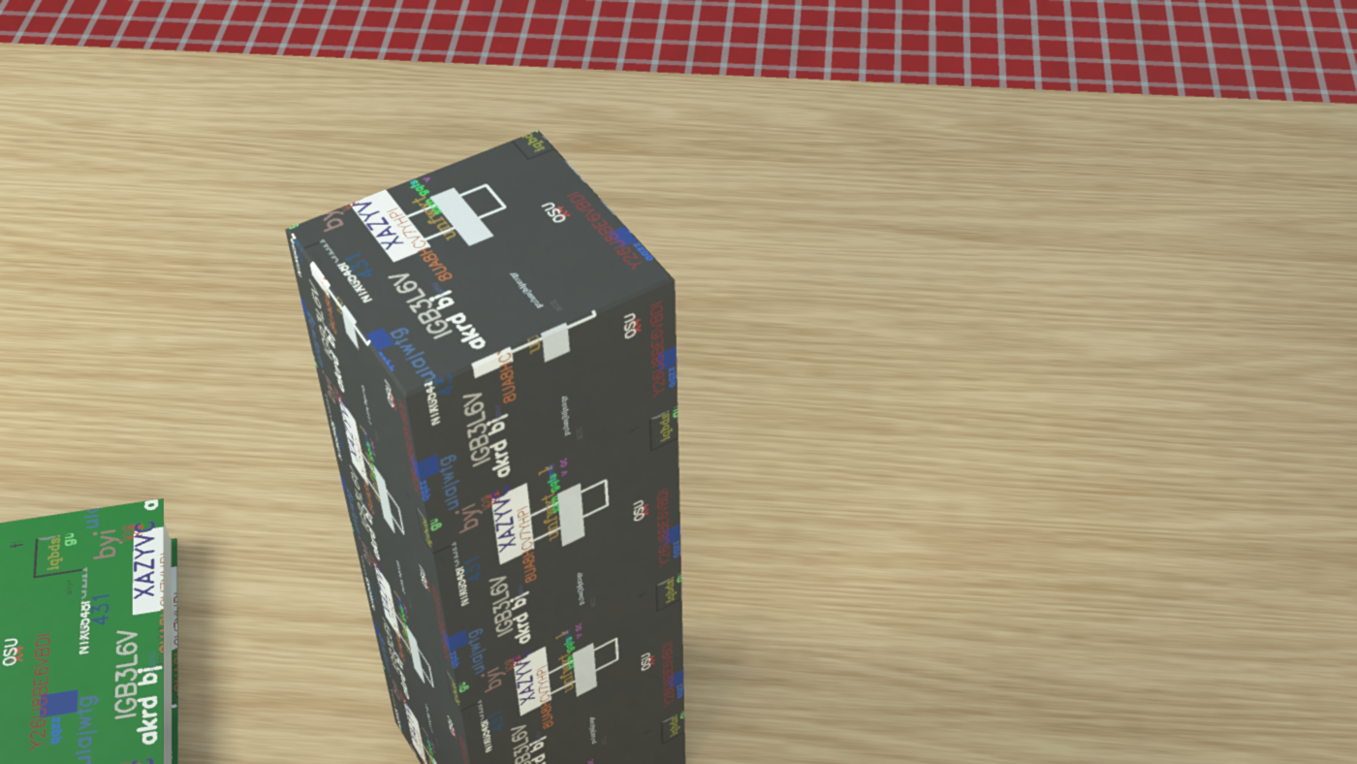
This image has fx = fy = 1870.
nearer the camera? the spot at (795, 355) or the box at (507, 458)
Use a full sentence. Of the spot at (795, 355) and the box at (507, 458), the camera is closer to the box at (507, 458).
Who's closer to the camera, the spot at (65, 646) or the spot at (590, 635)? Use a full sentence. Of the spot at (65, 646) and the spot at (590, 635), the camera is closer to the spot at (590, 635).
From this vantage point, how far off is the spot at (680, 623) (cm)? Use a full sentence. From the look of it, the spot at (680, 623) is 55.6 centimeters from the camera.
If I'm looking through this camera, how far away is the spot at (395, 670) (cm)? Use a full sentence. The depth of the spot at (395, 670) is 58.8 centimeters.
